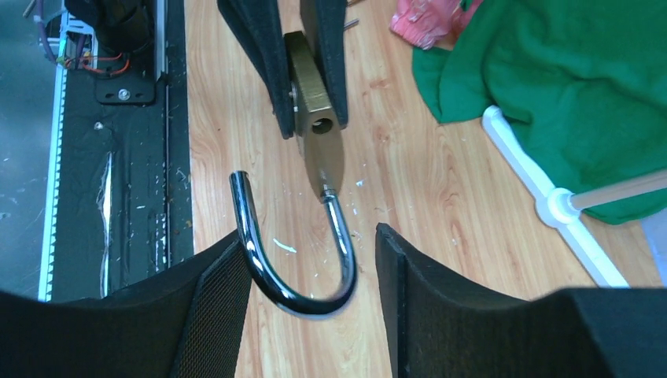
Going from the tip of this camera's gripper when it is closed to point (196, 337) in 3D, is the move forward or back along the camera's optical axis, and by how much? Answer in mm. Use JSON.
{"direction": "back", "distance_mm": 69}

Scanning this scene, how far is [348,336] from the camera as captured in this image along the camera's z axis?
1.383 ft

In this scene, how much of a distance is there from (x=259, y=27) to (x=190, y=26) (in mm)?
446

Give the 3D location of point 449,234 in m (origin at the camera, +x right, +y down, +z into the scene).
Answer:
(0.172, 0.068, 0.487)

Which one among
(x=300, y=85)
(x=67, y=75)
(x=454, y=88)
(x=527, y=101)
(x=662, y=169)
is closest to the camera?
(x=300, y=85)

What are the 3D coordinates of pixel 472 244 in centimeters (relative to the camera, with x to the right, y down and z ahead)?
(20.6, 8.4, 49.0)

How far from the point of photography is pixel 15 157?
0.396 meters

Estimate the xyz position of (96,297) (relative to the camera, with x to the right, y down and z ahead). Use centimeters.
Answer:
(-26.2, 12.3, 37.5)

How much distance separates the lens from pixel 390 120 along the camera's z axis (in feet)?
1.701

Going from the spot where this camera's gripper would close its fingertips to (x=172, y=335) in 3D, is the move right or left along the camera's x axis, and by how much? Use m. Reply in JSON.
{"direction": "left", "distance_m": 0.026}

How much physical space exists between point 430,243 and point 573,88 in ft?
0.951

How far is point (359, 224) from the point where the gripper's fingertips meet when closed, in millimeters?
319

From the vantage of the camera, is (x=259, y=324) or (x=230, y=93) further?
(x=230, y=93)

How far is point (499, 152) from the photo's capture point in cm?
54.3

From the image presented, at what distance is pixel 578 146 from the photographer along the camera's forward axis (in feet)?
1.649

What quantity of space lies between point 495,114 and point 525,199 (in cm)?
14.2

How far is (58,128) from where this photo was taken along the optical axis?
1.360ft

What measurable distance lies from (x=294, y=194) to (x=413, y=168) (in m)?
0.182

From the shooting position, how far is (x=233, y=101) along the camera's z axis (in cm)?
47.5

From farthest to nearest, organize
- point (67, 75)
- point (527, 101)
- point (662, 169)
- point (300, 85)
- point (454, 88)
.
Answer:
1. point (454, 88)
2. point (527, 101)
3. point (67, 75)
4. point (662, 169)
5. point (300, 85)

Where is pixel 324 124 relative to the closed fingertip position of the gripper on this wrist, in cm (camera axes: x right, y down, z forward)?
(0.4, -4.3, -1.8)

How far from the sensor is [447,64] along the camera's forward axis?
50.8 cm

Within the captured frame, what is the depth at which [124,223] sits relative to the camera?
1.326ft

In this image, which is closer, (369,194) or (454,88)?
(369,194)

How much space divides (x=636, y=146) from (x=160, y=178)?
634mm

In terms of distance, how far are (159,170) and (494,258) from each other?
1.569ft
